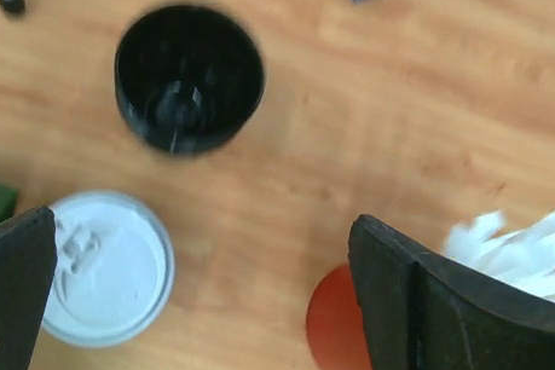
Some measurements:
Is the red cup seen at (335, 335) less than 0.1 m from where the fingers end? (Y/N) N
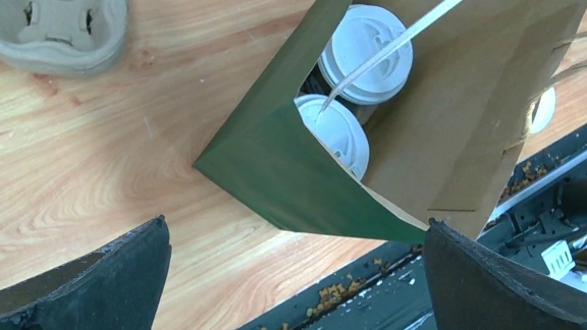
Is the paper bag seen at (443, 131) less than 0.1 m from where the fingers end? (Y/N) N
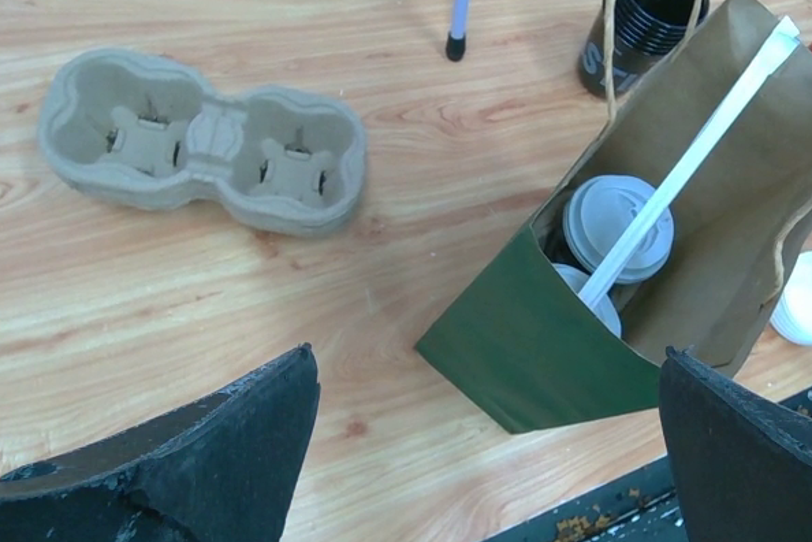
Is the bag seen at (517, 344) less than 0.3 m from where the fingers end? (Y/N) Y
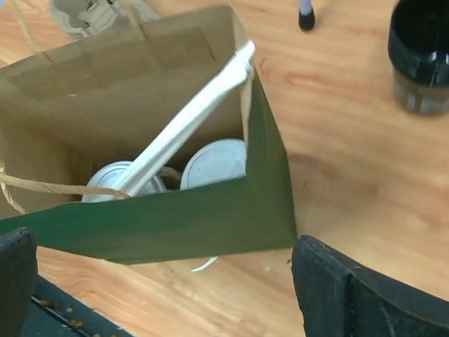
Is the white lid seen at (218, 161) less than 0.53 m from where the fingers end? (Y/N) Y
